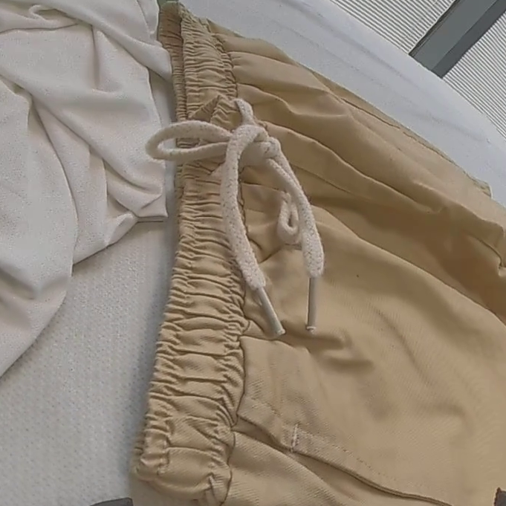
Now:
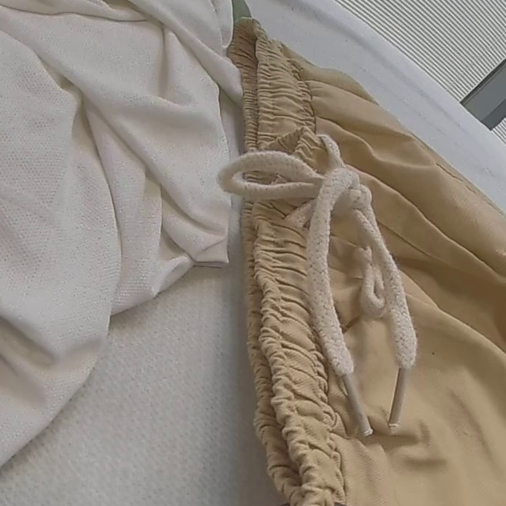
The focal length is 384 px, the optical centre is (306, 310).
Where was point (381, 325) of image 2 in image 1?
[298, 250]
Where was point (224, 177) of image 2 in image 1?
[150, 147]
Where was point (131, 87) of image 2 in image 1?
[69, 84]
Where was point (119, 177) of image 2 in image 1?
[68, 156]
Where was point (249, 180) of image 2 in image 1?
[174, 147]
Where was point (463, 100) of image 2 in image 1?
[414, 46]
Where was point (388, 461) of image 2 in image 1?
[313, 360]
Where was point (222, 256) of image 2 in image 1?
[161, 211]
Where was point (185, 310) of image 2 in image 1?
[134, 255]
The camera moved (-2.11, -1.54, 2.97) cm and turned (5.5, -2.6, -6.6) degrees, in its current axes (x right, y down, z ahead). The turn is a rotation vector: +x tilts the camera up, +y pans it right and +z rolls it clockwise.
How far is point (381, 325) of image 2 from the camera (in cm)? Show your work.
Match in image 1: (298, 250)
Lens distortion: small
Corrected for the turn = (298, 250) rotated by (-5.5, 2.6, 6.6) degrees = (320, 288)
Shift in x = 320 − 381 = -61 px
Pixels from centre = 320 − 306 = 14 px
Depth = (focal length × move right − pixels from centre × move ahead) ÷ shift = (384 × (-2.11) − 14 × 2.97) ÷ (-61) = (-810.24 − 41.58) ÷ (-61) = -851.82 ÷ (-61) = 14.0 cm
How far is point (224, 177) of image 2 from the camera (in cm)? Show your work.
Match in image 1: (150, 147)
Lens distortion: too large to triangulate
Depth by eye ≈ 12.6 cm
